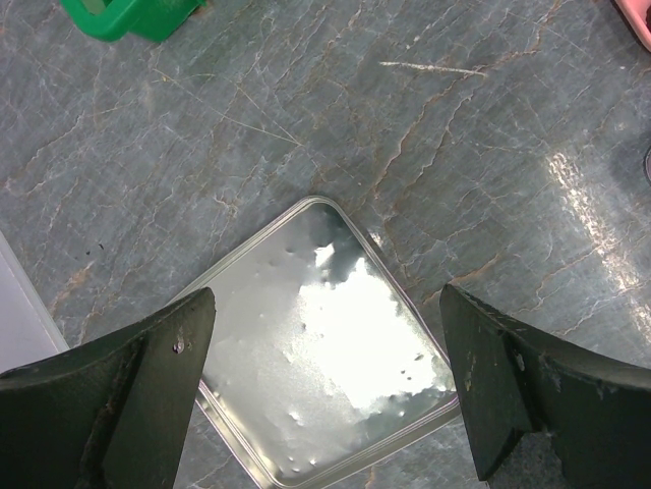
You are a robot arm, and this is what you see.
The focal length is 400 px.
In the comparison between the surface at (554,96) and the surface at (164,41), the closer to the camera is the surface at (554,96).
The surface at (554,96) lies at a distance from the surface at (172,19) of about 26 centimeters.
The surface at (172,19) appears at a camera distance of 27 centimeters.
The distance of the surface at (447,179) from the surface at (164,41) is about 23 centimeters.
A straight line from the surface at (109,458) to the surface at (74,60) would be 34 centimeters long.
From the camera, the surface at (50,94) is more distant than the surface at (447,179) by 6 centimeters.
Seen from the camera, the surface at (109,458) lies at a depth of 8 centimeters.
